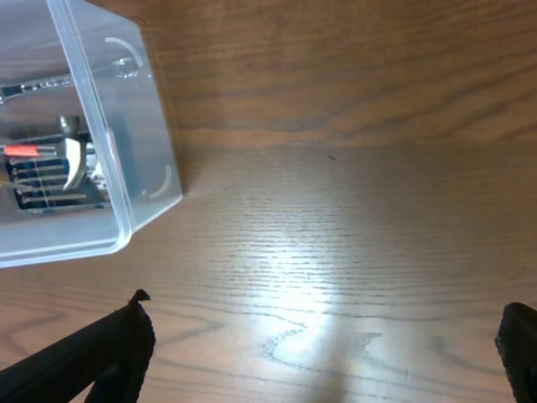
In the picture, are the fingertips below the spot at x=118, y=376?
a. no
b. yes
a. no
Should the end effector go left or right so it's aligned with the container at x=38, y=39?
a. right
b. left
b. left
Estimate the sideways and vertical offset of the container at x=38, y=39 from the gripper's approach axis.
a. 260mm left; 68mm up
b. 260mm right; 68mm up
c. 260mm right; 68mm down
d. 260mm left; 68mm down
a. 260mm left; 68mm up
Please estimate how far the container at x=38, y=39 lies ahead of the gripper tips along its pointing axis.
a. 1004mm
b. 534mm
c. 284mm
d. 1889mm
c. 284mm
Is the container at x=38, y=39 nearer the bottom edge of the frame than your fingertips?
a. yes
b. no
b. no
